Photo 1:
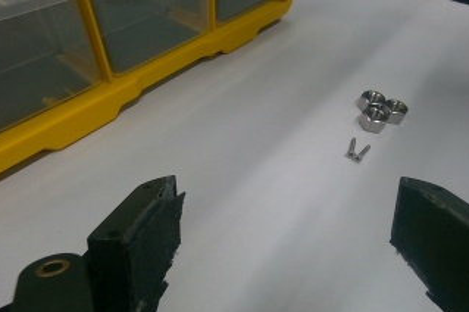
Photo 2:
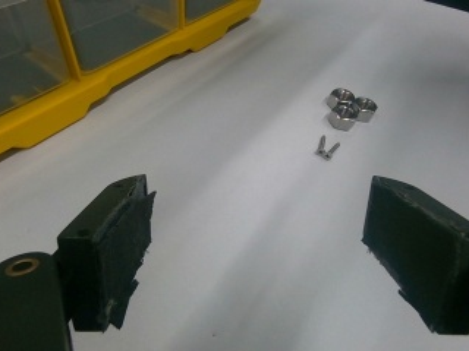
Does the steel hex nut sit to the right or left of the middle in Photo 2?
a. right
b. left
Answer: a
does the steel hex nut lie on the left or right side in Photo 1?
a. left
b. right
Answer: b
